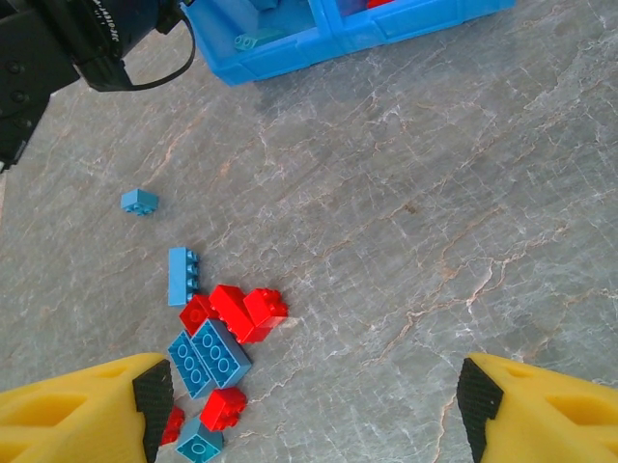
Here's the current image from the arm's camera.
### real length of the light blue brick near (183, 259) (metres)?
0.063 m.

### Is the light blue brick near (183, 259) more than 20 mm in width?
Yes.

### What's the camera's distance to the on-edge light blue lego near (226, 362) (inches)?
14.6 in.

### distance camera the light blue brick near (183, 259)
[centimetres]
41.4 cm.

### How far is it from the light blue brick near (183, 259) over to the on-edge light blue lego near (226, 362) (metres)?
0.120 m.

